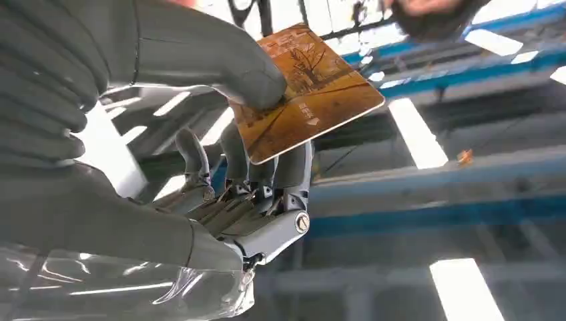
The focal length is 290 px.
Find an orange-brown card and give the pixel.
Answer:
(308,89)

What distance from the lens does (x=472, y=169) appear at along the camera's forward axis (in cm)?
216.0

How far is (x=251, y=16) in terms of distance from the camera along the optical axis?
5.321 ft
